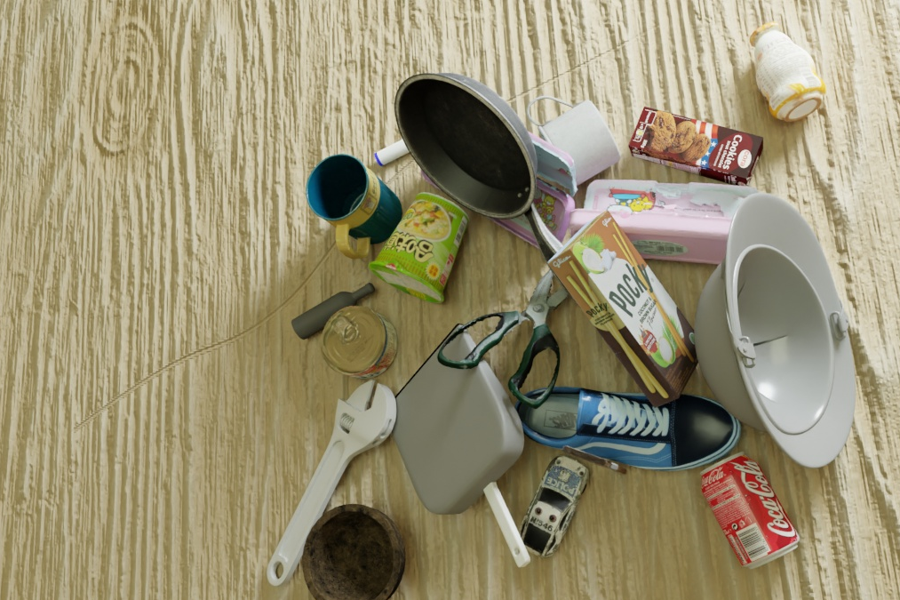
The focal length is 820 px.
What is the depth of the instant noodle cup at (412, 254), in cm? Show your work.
Edge pixels: (443, 196), (402, 291)
True size ≈ 12.4 cm
Size in pixels = sqrt((443 - 402)^2 + (291 - 196)^2) = 103 px
Distance from the camera = focal length * true size / size in pixels = 820 * 12.4 / 103 = 98.7 cm
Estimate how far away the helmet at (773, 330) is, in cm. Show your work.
Edge pixels: (756, 193), (806, 468)
True size ≈ 28.4 cm
Size in pixels = sqrt((806 - 756)^2 + (468 - 193)^2) = 280 px
Distance from the camera = focal length * true size / size in pixels = 820 * 28.4 / 280 = 83.2 cm
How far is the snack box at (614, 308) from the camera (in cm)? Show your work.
Edge pixels: (574, 234), (687, 383)
True size ≈ 19.4 cm
Size in pixels = sqrt((687 - 574)^2 + (383 - 234)^2) = 187 px
Distance from the camera = focal length * true size / size in pixels = 820 * 19.4 / 187 = 85.1 cm
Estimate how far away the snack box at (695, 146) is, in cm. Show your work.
Edge pixels: (634, 130), (756, 163)
True size ≈ 14.5 cm
Size in pixels = sqrt((756 - 634)^2 + (163 - 130)^2) = 126 px
Distance from the camera = focal length * true size / size in pixels = 820 * 14.5 / 126 = 94.4 cm
